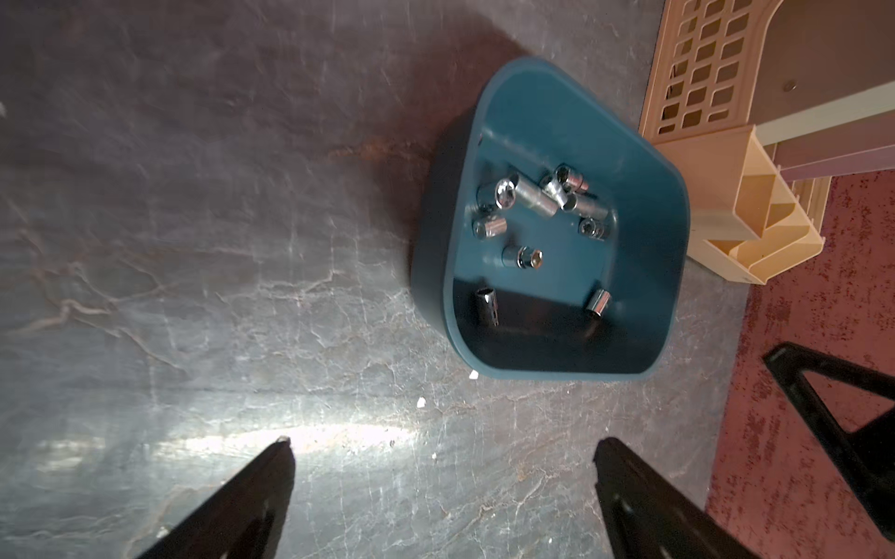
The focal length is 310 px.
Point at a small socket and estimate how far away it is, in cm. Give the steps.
Position in the image: (520, 257)
Edge pixels: (502, 256), (542, 258)
Size in the image = sqrt((542 - 502)^2 + (258 - 256)^2) = 40 px
Physical size ≈ 3.0 cm
Depth = focal length * physical size / size in the image = 310 * 3.0 / 40 = 23.2 cm
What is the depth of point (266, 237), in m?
0.165
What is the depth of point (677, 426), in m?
0.466
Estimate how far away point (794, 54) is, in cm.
25.0
